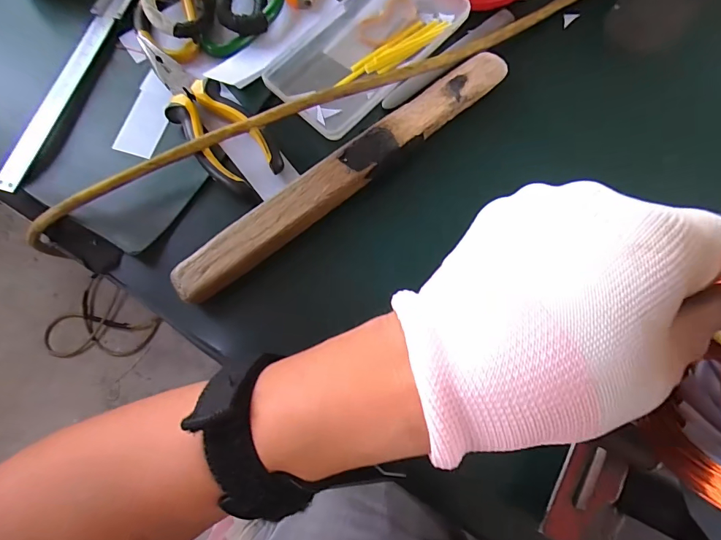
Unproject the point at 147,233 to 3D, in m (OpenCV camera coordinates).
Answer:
(-0.149, -0.025, 0.289)

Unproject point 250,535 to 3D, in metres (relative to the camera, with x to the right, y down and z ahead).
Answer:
(-0.122, 0.295, 0.456)

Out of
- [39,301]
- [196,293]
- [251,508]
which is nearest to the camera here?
[251,508]

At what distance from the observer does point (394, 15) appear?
0.333 m

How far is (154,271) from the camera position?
0.290 meters

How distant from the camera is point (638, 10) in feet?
1.106

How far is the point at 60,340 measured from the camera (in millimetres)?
1040

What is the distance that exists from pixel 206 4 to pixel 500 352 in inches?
13.55

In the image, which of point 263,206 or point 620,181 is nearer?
point 263,206

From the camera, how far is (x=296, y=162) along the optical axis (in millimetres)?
305

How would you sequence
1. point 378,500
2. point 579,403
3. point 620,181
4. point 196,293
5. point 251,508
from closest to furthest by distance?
1. point 579,403
2. point 251,508
3. point 196,293
4. point 620,181
5. point 378,500

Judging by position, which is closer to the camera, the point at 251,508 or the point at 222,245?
the point at 251,508

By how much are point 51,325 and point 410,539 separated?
42.23 inches

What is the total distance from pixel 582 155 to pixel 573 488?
0.239 meters

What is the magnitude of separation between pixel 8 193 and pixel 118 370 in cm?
84.9

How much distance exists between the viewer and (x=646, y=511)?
8.35 inches

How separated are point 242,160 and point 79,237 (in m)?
0.129

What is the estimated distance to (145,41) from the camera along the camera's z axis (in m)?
0.318

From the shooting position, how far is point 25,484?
179 millimetres

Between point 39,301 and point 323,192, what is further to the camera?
point 39,301

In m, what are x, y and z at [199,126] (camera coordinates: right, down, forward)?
(-0.118, -0.106, 0.304)

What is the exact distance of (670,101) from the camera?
1.058ft

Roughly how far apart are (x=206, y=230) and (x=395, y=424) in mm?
217
